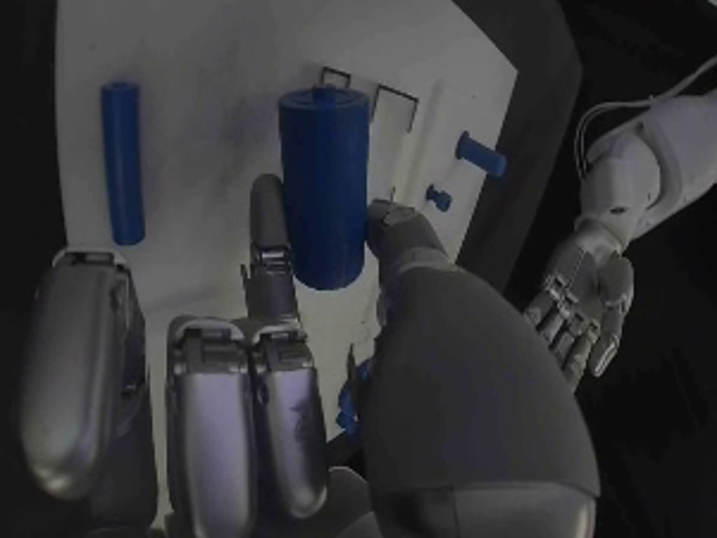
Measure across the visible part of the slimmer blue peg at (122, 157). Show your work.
Physical size ≈ 5.0 cm
Edge pixels: (119, 81), (126, 246)
Size in pixels = √((126 - 119)² + (246 - 81)²) = 165 px
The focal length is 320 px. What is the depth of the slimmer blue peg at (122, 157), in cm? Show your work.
Depth = focal length · physical size / size in pixels = 320 · 5.0 / 165 = 9.7 cm
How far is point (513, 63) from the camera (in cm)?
28.2
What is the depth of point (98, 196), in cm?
10.9
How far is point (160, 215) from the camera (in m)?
0.131
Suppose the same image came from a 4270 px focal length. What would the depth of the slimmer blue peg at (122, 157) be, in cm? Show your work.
Depth = focal length · physical size / size in pixels = 4270 · 5.0 / 165 = 129.4 cm
